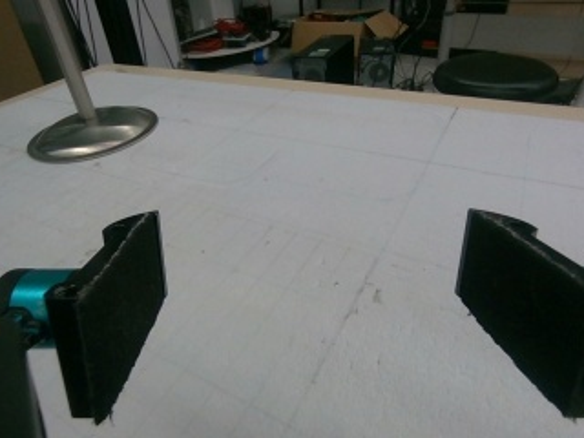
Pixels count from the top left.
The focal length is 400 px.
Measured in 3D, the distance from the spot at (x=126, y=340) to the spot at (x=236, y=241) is 0.200 m.
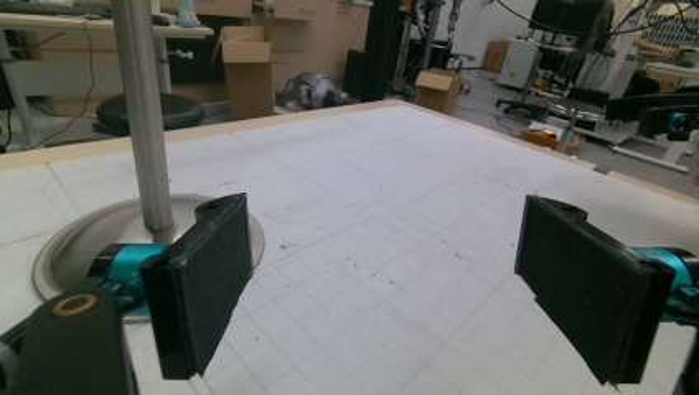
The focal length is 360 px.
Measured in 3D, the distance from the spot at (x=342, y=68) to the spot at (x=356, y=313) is 3.314 m.
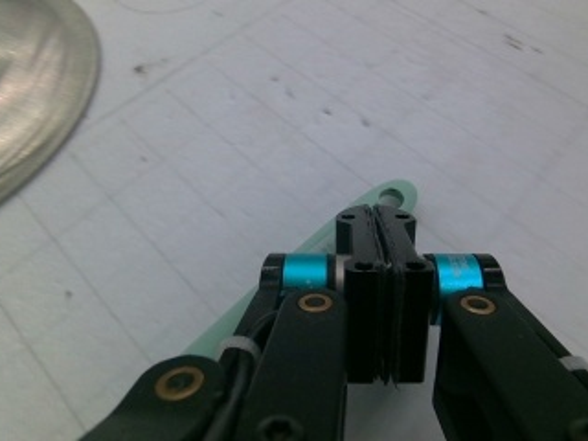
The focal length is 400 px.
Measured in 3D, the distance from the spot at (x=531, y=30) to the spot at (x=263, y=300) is 0.157 m.
